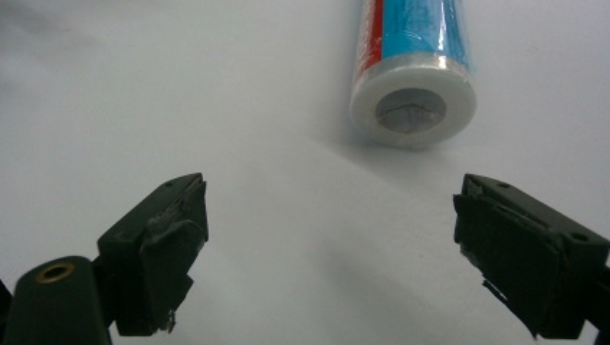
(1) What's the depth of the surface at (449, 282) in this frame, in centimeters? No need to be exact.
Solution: Roughly 15 cm from the viewpoint.
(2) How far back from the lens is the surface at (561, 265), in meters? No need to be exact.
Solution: Somewhere near 0.06 m.
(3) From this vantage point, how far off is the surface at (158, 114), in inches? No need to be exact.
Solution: I'd estimate 8 in.
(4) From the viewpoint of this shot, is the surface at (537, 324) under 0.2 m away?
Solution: yes
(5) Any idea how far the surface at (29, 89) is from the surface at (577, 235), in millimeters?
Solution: Approximately 310 mm.
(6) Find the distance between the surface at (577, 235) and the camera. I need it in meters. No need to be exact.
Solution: I'd estimate 0.06 m.
